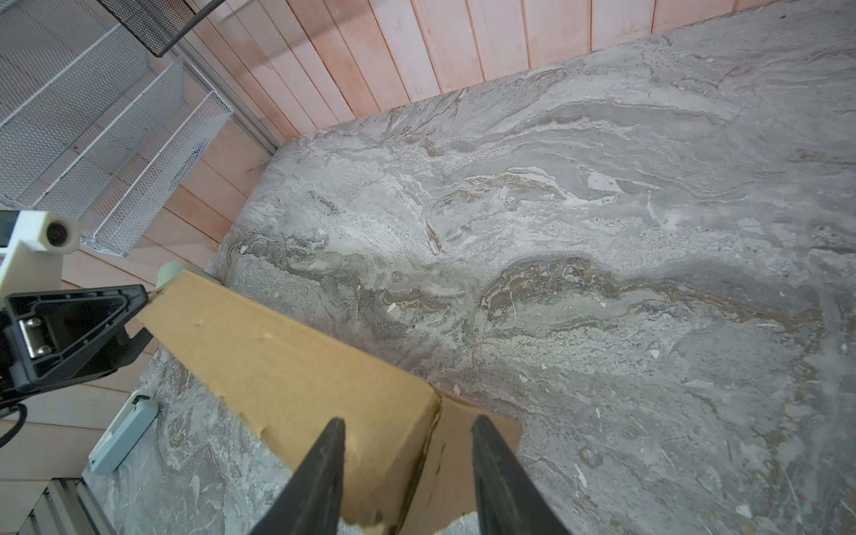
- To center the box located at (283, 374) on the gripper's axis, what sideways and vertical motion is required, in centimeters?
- left 5.8 centimetres; down 2.3 centimetres
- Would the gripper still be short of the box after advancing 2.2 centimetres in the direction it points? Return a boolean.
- true
